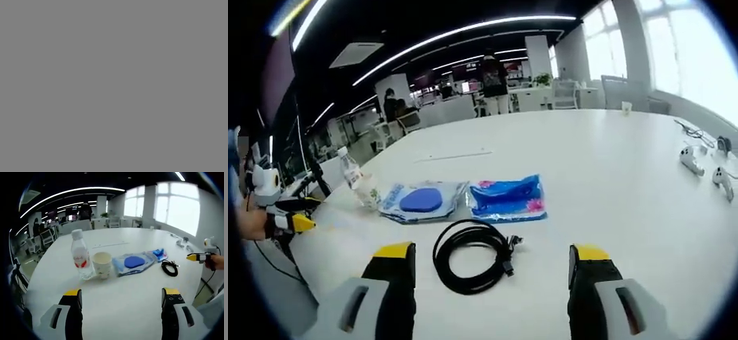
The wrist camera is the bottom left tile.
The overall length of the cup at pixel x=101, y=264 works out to 9.6 cm.
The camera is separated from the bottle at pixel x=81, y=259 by 20.0 cm.
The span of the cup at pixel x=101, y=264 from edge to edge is 5.5 cm.
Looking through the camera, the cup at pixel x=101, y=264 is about 21.7 cm away.
